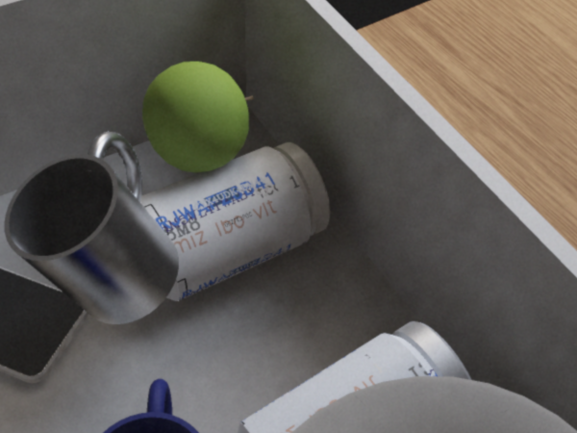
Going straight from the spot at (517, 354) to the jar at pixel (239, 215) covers 204 mm.
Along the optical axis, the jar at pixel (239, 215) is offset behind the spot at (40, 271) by 98 mm.
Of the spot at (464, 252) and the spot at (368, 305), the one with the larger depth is the spot at (368, 305).
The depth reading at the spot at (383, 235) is 569 mm.
